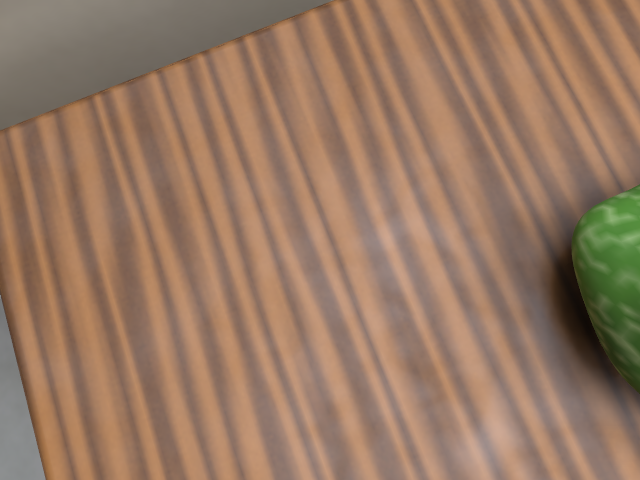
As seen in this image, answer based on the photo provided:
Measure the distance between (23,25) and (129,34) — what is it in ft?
0.311

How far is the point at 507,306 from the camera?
0.325 meters

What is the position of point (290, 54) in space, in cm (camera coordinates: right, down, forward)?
(-2.0, -12.6, 37.5)

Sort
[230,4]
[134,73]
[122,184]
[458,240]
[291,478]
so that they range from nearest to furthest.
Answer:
[291,478] < [458,240] < [122,184] < [230,4] < [134,73]

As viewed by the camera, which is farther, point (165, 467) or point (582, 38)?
point (582, 38)

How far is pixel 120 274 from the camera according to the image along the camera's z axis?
0.345m

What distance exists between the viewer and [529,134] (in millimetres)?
349

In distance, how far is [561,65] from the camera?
359mm

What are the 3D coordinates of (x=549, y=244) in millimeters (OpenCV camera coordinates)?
(139, 3, 332)

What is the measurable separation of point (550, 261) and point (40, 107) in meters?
0.536

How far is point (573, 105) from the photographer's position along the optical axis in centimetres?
35.2

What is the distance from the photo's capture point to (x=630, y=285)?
0.805ft

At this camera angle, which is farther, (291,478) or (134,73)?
(134,73)

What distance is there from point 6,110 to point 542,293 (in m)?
0.551

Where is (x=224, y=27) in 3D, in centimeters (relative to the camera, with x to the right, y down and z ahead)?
(-10.2, -22.7, 58.6)

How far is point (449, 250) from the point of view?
33.5 centimetres

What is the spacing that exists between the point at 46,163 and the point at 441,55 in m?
0.274

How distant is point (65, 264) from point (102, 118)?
0.333ft

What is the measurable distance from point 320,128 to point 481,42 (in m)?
0.123

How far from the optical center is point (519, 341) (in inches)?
12.58

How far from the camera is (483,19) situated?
1.218 ft

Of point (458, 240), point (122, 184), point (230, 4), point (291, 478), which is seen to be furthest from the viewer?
point (230, 4)

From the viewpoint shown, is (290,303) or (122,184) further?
(122,184)
